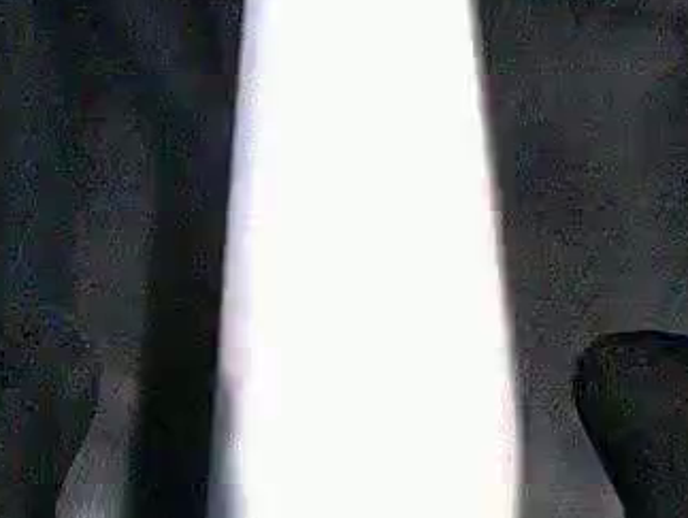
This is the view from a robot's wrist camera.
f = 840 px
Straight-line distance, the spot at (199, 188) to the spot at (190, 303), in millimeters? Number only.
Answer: 19
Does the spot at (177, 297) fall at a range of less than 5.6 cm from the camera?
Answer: no
